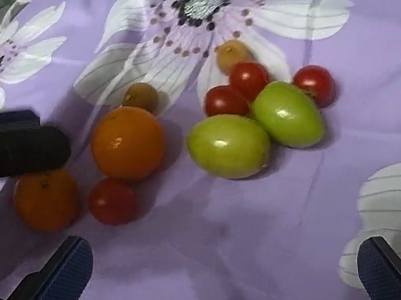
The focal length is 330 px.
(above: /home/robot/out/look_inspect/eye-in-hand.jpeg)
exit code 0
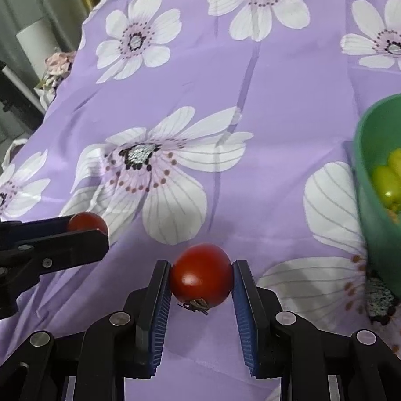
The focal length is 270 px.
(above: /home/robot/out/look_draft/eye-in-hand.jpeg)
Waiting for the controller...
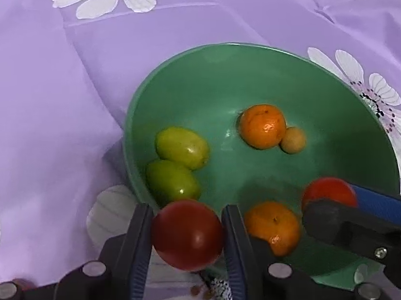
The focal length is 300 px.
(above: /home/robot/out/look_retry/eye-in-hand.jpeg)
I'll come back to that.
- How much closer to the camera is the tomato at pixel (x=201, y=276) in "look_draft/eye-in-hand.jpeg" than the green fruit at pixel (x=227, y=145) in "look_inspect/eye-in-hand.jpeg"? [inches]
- 2.6 in.
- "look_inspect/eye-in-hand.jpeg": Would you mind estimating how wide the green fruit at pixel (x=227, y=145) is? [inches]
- Approx. 1.9 in.
